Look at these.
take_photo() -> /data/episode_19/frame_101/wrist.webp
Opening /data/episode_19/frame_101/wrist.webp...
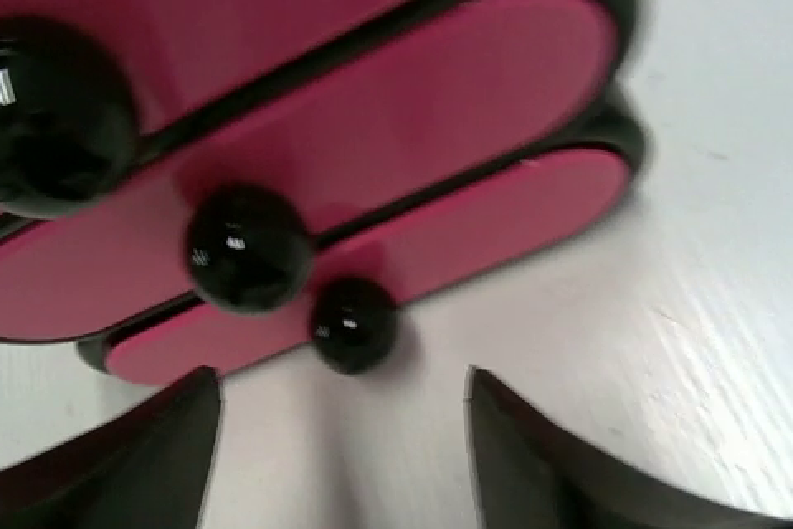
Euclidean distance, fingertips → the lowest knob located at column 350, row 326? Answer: Roughly 50 mm.
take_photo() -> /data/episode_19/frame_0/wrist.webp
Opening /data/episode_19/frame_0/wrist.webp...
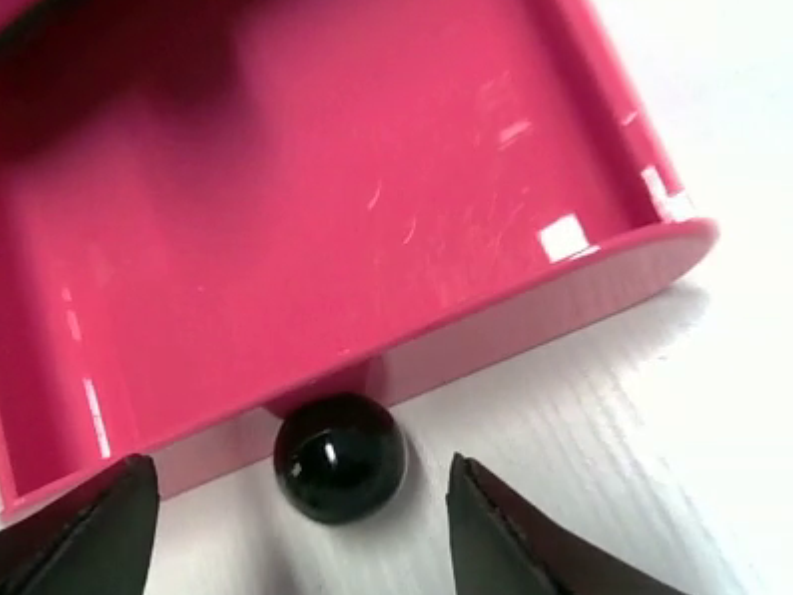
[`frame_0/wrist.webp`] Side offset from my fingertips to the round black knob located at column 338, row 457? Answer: 7 mm right.
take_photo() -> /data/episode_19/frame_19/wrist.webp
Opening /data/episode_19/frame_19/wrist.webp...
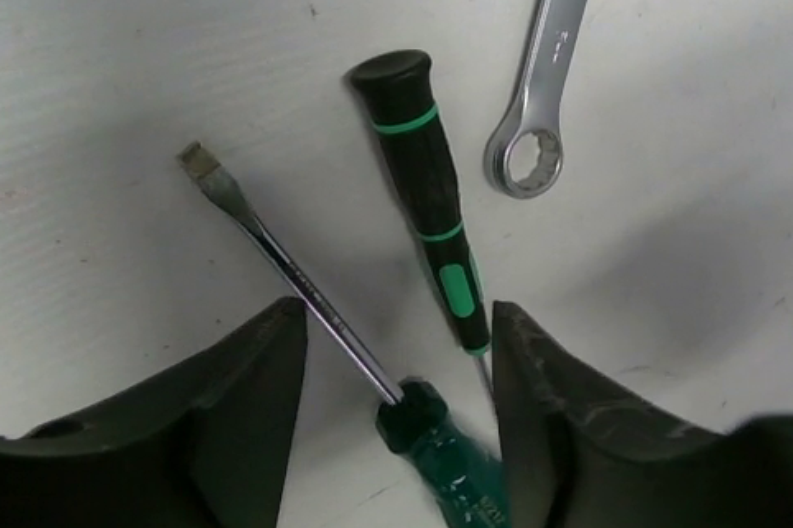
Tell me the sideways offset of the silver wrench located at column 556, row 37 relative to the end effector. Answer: 42 mm right.
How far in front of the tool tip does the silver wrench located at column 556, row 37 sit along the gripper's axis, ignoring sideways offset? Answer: Roughly 73 mm.
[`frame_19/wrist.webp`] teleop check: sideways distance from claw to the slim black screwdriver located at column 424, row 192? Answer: 6 mm right.
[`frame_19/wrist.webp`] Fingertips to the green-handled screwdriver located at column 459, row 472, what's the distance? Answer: Roughly 80 mm.
